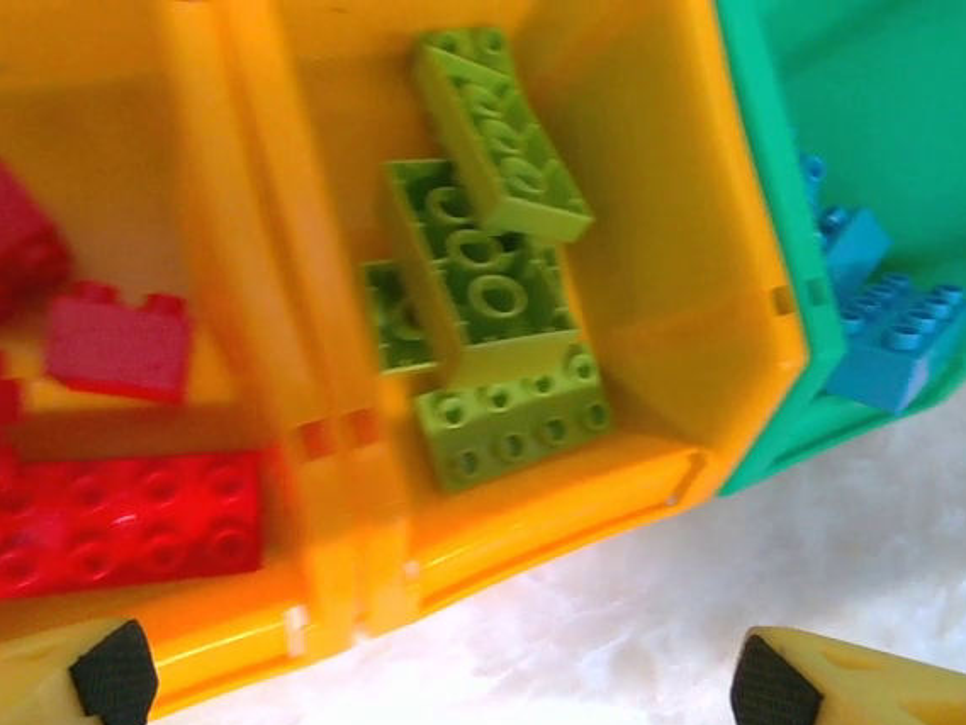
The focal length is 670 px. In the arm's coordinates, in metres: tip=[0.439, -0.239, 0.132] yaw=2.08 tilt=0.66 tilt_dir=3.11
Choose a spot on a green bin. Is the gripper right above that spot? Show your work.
Green bin: pixel (888, 102)
Going straight down, the gripper lands at: (346, 594)
Gap right in the image: about 0.184 m
Gap up in the image: about 0.154 m
Image right, in the arm's axes = (cos(yaw), sin(yaw)) = (cos(2.08), sin(2.08)) = (-0.487, 0.873)
Image up, in the arm's axes = (-sin(yaw), cos(yaw)) = (-0.873, -0.487)
Move = gap right * image right + gap up * image up = 0.184 * (-0.487, 0.873) + 0.154 * (-0.873, -0.487) = (-0.224, 0.086) m
New position = tip + move = (0.439, -0.239) + (-0.224, 0.086) = (0.215, -0.153) m
Length of the move = sqrt((-0.224)^2 + 0.086^2) = 0.240 m
Lined up (within 0.02 m)? 0.240 >= 0.02, so no
